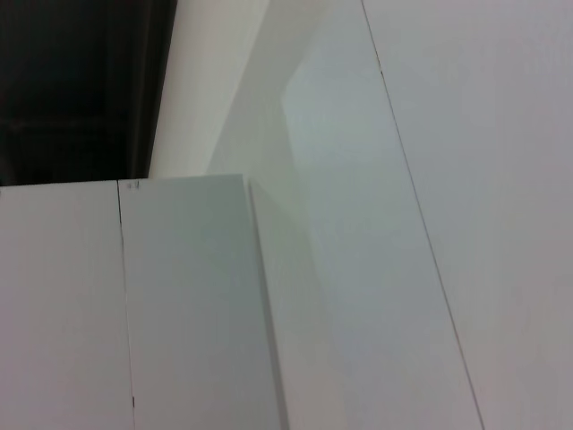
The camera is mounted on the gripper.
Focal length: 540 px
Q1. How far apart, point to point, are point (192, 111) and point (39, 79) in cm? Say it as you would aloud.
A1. two hundred sixty-five centimetres

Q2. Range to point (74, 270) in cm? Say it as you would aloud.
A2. one hundred forty centimetres

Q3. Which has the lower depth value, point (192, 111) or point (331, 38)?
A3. point (331, 38)

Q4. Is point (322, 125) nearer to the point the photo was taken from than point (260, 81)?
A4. yes

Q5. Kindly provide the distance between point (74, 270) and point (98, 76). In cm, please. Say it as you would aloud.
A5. three hundred sixteen centimetres

